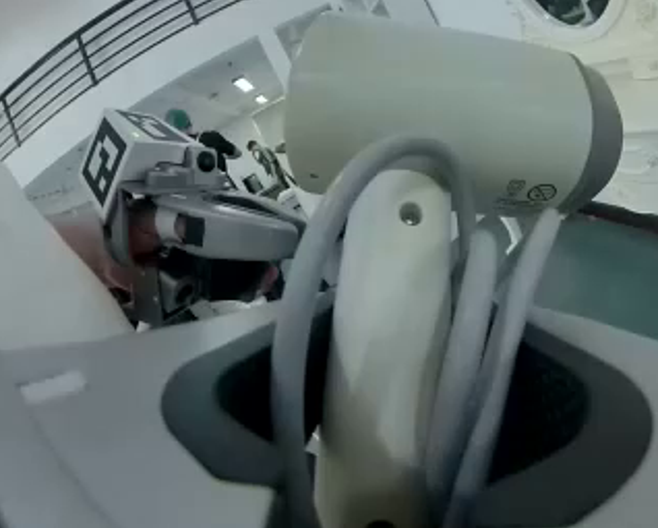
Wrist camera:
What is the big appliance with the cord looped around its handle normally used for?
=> Drying hair
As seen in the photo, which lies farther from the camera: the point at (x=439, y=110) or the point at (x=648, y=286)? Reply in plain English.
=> the point at (x=648, y=286)
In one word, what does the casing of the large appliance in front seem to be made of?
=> Plastic
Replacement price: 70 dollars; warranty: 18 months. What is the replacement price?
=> The replacement price is 70 dollars.
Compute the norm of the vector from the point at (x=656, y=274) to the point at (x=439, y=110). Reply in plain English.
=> 132.9 cm or so.
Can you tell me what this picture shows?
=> A pale hair dryer with a grey cord looped around its handle is seen up close, with a device bearing black-and-white square markers and a dark railing in the background.
